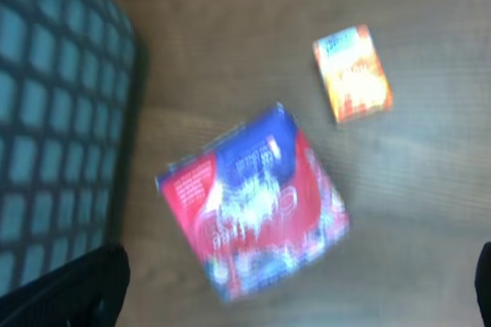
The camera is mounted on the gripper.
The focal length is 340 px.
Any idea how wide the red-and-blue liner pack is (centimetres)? Roughly 12.6 cm
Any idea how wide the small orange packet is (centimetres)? Roughly 5.3 cm
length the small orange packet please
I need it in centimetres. Roughly 7.9 cm
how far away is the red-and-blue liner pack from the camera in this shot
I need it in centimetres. Roughly 27.0 cm
